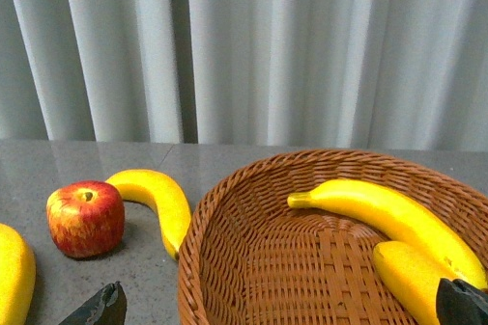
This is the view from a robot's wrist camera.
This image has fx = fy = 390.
To grasp the apple seen at <86, 214>, the gripper must open about 6.8 cm.
As the crow flies, the apple seen at <86, 214> to the half-hidden banana seen at <367, 202> is 26.4 cm.
The distance from the camera to the half-hidden banana seen at <367, 202> is 37.5 cm.
